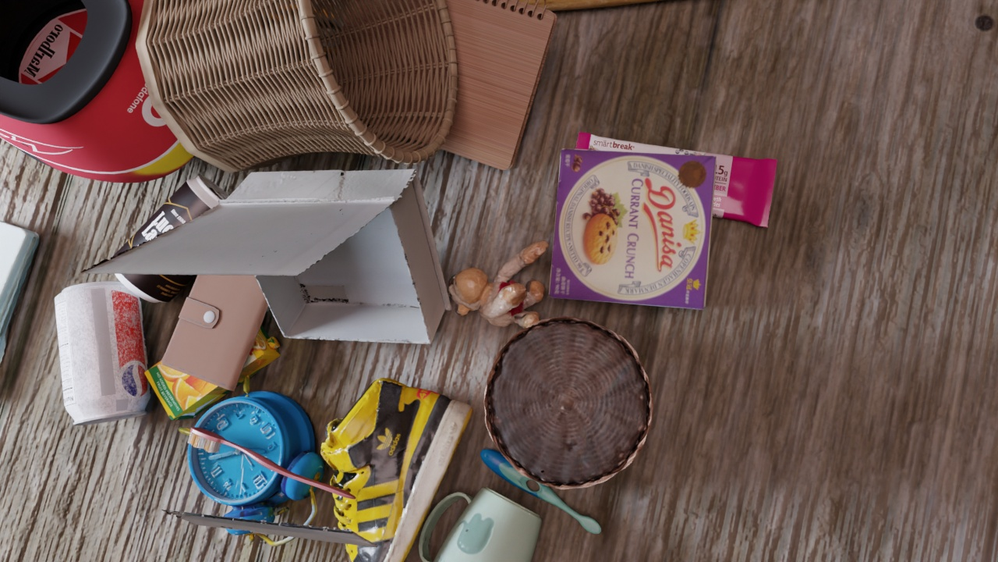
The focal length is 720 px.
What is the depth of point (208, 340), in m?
0.704
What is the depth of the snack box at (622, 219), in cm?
68.6
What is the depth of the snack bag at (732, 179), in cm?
71.0
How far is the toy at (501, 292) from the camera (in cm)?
69.9
